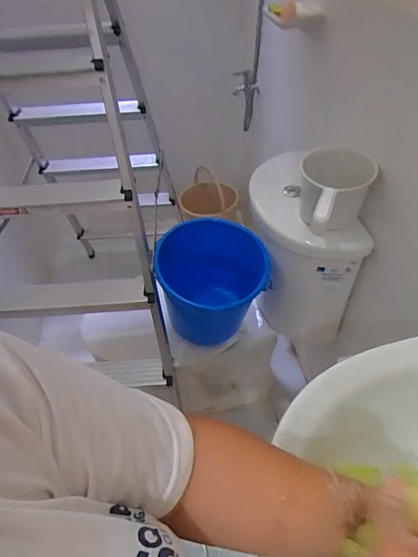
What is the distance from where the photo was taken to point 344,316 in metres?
0.956

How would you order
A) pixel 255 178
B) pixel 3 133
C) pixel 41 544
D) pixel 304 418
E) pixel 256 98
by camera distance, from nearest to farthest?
pixel 41 544, pixel 304 418, pixel 255 178, pixel 3 133, pixel 256 98

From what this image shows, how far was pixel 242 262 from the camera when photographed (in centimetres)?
104.5

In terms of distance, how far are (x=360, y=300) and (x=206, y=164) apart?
3.627ft

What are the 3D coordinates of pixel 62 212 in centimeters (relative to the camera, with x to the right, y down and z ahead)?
(-62.4, -28.0, 161.2)

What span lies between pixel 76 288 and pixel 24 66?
0.528 m

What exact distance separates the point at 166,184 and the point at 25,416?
135.9cm

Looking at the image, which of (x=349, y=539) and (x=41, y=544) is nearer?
(x=41, y=544)

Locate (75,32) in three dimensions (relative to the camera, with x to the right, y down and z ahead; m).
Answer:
(-0.303, -0.556, 0.854)

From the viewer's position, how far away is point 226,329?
38.37 inches

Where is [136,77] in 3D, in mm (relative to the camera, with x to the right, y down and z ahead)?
(-210, -580, 1091)

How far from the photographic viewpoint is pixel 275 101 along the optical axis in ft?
4.864

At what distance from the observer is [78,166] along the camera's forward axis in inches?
51.03

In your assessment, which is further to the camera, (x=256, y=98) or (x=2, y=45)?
(x=256, y=98)

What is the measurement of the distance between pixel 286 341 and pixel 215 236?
67.7 cm

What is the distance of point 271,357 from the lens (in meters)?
1.501

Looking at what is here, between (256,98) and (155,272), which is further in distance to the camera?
(256,98)

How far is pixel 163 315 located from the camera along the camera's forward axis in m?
0.903

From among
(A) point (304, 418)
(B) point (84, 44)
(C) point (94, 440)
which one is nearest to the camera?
(C) point (94, 440)

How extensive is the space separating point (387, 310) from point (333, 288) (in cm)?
15.4

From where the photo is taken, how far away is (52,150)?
121.9cm

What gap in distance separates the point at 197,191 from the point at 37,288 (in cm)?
116.7

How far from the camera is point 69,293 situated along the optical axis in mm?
891
